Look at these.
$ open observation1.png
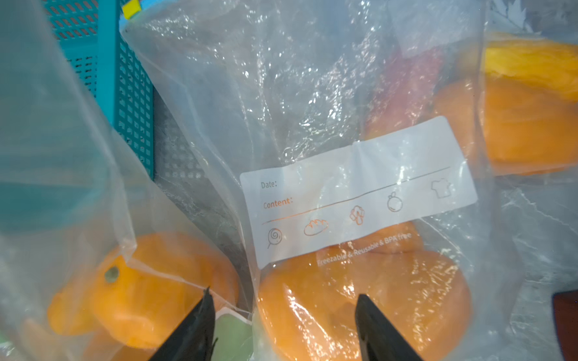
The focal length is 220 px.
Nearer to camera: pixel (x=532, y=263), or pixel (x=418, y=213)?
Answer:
Pixel (x=418, y=213)
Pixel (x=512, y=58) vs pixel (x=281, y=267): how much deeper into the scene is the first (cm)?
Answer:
7.0cm
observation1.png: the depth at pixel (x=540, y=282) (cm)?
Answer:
22.9cm
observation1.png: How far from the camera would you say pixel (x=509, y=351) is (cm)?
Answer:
22.5cm
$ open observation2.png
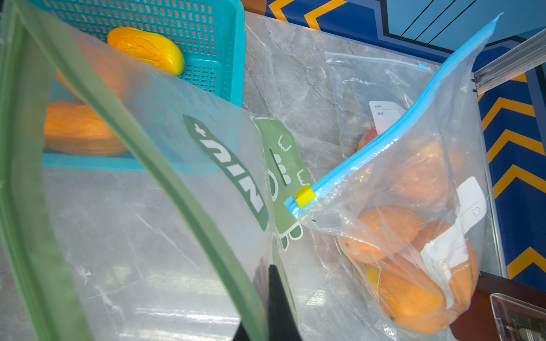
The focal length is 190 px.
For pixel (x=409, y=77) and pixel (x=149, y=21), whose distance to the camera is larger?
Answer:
Pixel (x=409, y=77)
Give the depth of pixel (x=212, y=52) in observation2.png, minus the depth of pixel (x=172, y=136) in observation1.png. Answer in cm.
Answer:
8.6cm
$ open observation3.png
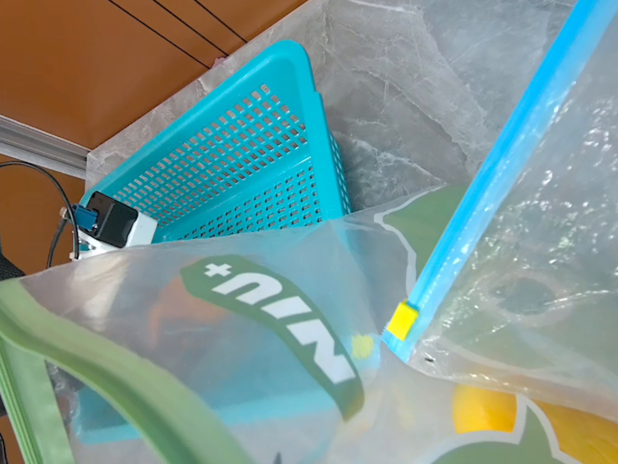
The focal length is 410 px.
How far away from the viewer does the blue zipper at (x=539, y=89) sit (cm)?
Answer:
13.9cm
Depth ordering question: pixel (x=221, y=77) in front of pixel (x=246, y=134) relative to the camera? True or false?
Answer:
False
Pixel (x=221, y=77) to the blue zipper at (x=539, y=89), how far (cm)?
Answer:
46.7cm
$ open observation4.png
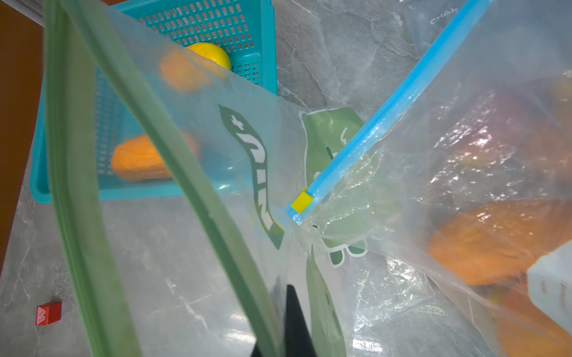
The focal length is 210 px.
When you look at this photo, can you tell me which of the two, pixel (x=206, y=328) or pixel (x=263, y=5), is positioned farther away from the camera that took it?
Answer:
Pixel (x=206, y=328)
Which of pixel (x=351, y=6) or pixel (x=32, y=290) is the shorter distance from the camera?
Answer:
Pixel (x=351, y=6)
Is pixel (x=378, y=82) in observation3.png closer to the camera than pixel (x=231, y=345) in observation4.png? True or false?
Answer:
False
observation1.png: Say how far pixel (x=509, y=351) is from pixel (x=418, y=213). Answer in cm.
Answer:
22.7cm
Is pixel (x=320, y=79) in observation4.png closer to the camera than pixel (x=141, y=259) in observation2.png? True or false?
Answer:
False
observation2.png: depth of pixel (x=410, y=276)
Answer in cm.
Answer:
22.5cm
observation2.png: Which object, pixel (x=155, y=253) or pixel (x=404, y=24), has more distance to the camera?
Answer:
Pixel (x=404, y=24)
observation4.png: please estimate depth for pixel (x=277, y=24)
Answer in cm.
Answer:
36.4cm
